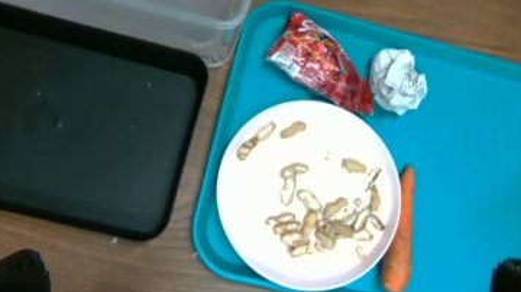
Input: Is the red snack wrapper within 4.4 centimetres of the gripper's line of approach? Return a boolean.
Output: False
Input: How much further along its pointing direction must the tool tip go to reach the level of the red snack wrapper? Round it. Reply in plain English.
Output: 41 centimetres from the fingertips.
